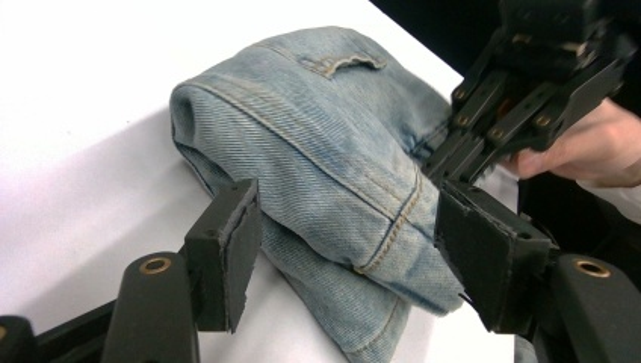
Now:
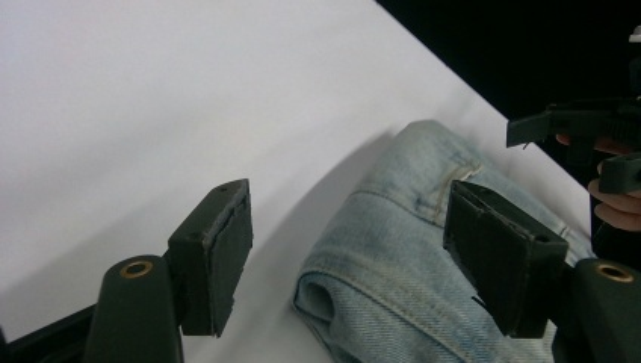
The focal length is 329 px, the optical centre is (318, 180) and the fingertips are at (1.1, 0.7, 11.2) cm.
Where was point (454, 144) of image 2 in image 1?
[364, 43]
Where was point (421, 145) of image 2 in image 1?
[326, 34]
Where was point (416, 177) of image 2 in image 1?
[311, 49]
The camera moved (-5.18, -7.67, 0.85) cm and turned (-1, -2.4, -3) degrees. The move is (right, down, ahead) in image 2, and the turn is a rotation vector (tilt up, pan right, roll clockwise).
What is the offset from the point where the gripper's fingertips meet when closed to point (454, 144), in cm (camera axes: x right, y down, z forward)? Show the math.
Match in image 1: (364, 43)
Lens distortion: small
Corrected for the turn = (364, 43) rotated by (1, 2.4, 3) degrees = (386, 38)
Shift in y = 38 - 144 = -106 px
Pixels from centre = 38 - 180 = -142 px
Depth = (focal length × move down - pixels from centre × move ahead) / shift = (329 × (-7.67) - (-142) × 0.85) / (-106) = (-2523.43 - (-120.7)) / (-106) = -2402.73 / (-106) = 22.7 cm
Right of the camera = (x - centre x) × depth / focal length = (454 - 318) × 22.7 / 329 = 9.4 cm
Down from the camera = (y - centre y) × depth / focal length = (144 - 180) × 22.7 / 329 = -2.5 cm
From the fingertips = (right, down, depth) - fingertips = (9.4, -2.5, 22.7) - (1.1, 0.7, 11.2) = (8.3, -3.2, 11.5) cm
Would closing now pinch that exact spot? no
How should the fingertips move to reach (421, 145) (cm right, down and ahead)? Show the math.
Match in image 1: (326, 34)
Lens distortion: small
Corrected for the turn = (326, 34) rotated by (1, 2.4, 3) degrees = (348, 28)
Shift in y = 28 - 145 = -117 px
Pixels from centre = 28 - 180 = -152 px
Depth = (focal length × move down - pixels from centre × move ahead) / shift = (329 × (-7.67) - (-152) × 0.85) / (-117) = (-2523.43 - (-129.2)) / (-117) = -2394.23 / (-117) = 20.5 cm
Right of the camera = (x - centre x) × depth / focal length = (421 - 318) × 20.5 / 329 = 6.4 cm
Down from the camera = (y - centre y) × depth / focal length = (145 - 180) × 20.5 / 329 = -2.2 cm
From the fingertips = (right, down, depth) - fingertips = (6.4, -2.2, 20.5) - (1.1, 0.7, 11.2) = (5.3, -2.9, 9.3) cm
Would closing now pinch that exact spot? no
